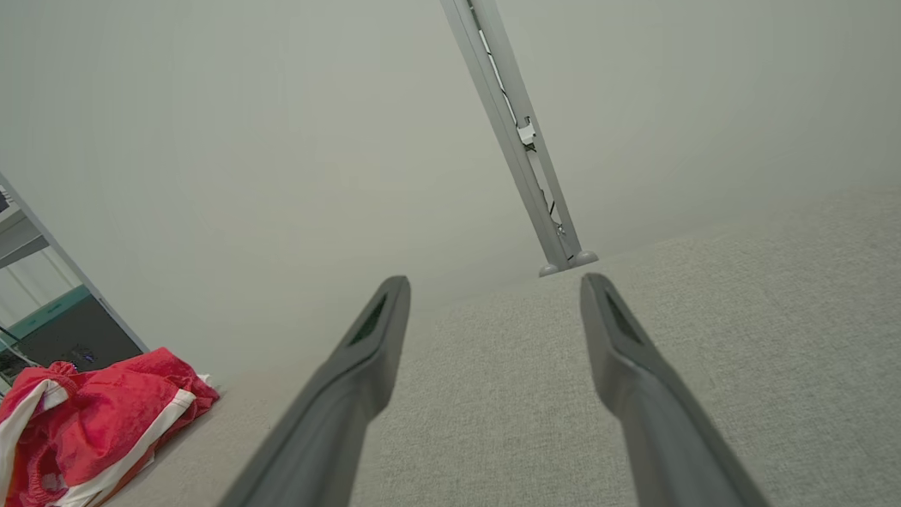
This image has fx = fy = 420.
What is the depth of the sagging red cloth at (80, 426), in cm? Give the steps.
Actual size ~ 15.9 cm
Endpoints: (30, 368), (128, 481)
Size in pixels = sqrt((128 - 30)**2 + (481 - 368)**2) = 150 px
Depth = focal length * actual size / size in pixels = 420 * 15.9 / 150 = 44.5 cm
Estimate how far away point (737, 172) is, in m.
0.68
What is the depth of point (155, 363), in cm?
50.7
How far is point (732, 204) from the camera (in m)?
0.70
